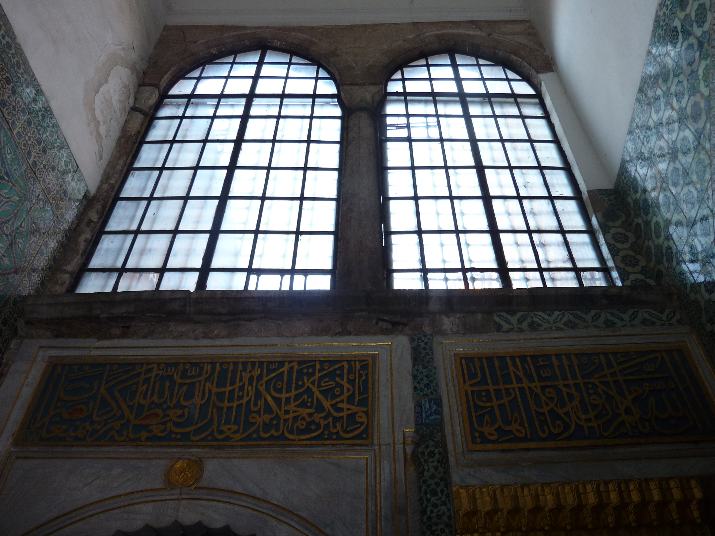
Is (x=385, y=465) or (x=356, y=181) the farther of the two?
(x=356, y=181)

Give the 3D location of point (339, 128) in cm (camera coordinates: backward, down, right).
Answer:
(-517, -128, -17)

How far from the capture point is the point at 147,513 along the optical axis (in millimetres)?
2750

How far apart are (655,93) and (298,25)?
3.97 metres

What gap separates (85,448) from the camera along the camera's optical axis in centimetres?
301

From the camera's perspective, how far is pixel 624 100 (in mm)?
4155

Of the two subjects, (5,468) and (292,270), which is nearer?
(5,468)

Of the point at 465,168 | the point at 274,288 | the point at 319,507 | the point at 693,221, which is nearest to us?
the point at 319,507

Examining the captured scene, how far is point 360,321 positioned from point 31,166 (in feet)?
7.88

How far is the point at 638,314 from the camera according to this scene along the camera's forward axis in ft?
11.3

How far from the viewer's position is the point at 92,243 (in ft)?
13.8

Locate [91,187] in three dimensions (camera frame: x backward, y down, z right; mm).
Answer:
(-4429, -631, -2083)

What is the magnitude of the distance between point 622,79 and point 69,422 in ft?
14.2

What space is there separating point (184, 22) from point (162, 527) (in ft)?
18.2

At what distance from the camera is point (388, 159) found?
4.85 metres

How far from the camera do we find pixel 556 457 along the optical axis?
9.44 ft

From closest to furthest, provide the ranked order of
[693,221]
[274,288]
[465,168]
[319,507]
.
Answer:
[319,507] → [693,221] → [274,288] → [465,168]

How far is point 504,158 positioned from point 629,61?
3.83 ft

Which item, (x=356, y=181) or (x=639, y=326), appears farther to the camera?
(x=356, y=181)

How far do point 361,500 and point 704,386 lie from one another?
198 cm

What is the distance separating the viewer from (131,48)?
17.8 ft

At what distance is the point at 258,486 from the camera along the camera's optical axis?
9.26ft

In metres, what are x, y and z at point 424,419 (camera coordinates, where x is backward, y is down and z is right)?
(-3.03, 0.81, 0.36)
